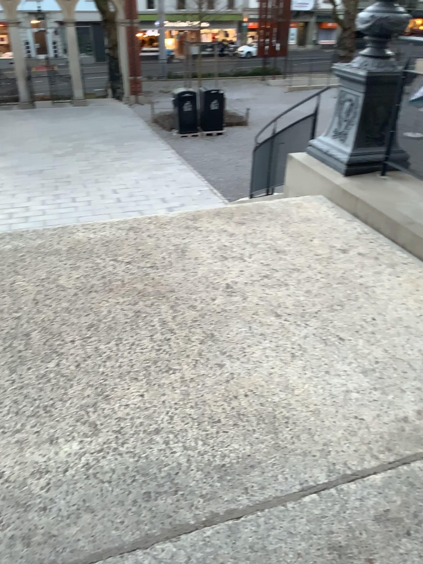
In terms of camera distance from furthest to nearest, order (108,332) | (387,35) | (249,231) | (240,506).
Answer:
1. (387,35)
2. (249,231)
3. (108,332)
4. (240,506)

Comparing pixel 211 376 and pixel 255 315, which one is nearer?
pixel 211 376

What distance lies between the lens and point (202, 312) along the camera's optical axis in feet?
7.89

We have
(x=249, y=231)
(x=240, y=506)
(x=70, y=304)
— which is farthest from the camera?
(x=249, y=231)

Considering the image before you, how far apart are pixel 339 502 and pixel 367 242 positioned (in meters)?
2.02

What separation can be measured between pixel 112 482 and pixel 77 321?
964 mm

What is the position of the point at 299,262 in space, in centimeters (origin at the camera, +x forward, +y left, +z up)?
(290, -55, 9)

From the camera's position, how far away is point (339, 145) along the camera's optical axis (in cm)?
392

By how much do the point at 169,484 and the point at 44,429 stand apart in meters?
0.54

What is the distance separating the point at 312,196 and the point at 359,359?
83.5 inches

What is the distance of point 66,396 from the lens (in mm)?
1885

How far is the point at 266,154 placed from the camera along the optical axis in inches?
174

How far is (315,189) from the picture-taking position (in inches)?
155

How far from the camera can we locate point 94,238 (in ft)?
10.4

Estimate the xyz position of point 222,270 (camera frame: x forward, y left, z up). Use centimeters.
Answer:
(279, -7, 3)

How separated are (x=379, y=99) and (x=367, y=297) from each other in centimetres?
187

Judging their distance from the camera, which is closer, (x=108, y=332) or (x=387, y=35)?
(x=108, y=332)

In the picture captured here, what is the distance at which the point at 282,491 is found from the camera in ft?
5.00

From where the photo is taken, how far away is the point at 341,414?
1.82 meters

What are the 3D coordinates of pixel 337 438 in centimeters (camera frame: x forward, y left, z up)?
(172, -47, -60)

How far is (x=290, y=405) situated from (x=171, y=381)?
0.50 m

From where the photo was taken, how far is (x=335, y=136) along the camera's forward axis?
4027 mm

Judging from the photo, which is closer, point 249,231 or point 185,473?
point 185,473
